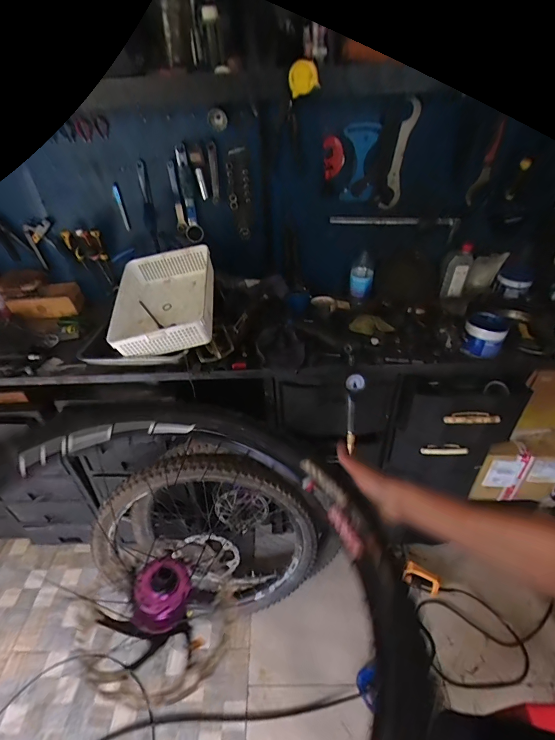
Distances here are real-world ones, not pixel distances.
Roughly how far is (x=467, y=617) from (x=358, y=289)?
1.15 metres

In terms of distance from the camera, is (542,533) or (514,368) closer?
(542,533)

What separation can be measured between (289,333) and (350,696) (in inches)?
42.77

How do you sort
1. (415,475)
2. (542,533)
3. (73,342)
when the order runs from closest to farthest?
(542,533) < (73,342) < (415,475)

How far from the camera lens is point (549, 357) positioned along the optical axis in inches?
38.96

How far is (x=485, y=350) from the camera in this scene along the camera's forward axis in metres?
0.97

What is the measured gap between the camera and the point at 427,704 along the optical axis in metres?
0.44

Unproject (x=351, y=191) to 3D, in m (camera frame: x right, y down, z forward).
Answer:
(0.221, -0.532, 1.120)

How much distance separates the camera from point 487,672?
1140mm

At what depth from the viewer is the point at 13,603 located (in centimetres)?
135.9

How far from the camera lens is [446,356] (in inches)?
38.90

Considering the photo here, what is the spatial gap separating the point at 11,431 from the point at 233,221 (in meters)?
0.91

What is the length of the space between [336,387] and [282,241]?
48.2cm

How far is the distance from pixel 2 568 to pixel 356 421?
1.47 metres

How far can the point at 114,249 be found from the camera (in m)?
1.23

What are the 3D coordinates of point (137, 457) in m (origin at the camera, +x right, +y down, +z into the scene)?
(-0.454, 0.285, 1.220)

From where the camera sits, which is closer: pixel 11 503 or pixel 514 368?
pixel 514 368

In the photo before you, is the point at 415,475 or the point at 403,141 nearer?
the point at 403,141

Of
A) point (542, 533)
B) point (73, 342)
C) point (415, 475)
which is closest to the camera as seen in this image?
point (542, 533)

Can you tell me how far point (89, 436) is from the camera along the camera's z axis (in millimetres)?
632

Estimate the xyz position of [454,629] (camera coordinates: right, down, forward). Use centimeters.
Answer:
(57.9, 84.7, 123.0)

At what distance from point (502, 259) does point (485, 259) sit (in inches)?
1.77

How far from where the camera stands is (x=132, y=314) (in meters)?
1.02
